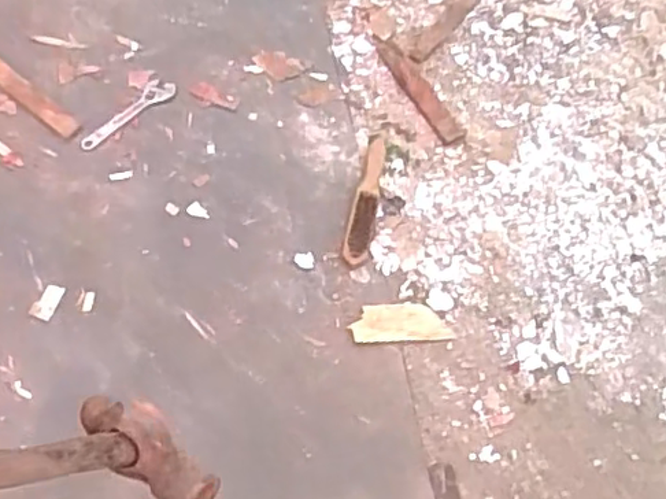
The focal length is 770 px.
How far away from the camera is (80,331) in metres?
1.15

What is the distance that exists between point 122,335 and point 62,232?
0.22 meters

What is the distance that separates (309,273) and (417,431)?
0.944 feet

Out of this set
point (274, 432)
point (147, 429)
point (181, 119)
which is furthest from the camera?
point (181, 119)

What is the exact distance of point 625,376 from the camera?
3.755 ft

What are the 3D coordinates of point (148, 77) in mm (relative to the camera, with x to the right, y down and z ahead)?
(-326, -304, 1356)

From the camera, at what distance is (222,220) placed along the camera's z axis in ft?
4.07

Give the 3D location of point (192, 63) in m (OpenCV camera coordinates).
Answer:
(-0.250, -0.330, 1.365)

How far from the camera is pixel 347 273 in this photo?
119.0 centimetres

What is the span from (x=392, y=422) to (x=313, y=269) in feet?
0.86

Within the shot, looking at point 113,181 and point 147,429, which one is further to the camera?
point 113,181

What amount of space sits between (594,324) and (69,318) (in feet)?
2.63

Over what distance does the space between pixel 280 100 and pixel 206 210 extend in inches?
9.70

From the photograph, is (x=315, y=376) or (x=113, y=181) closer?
(x=315, y=376)

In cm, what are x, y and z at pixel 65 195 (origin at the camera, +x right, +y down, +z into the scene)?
(-43.9, -8.9, 125.0)

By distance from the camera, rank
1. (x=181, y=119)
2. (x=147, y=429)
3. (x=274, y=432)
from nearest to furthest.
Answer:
(x=147, y=429)
(x=274, y=432)
(x=181, y=119)

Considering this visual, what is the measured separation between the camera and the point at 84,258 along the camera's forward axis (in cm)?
120.0

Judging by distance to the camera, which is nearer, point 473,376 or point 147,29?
point 473,376

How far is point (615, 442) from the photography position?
43.20 inches

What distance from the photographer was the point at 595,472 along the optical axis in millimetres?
1073

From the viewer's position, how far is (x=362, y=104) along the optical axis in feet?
4.46

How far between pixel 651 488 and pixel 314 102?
808mm

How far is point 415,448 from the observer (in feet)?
3.55
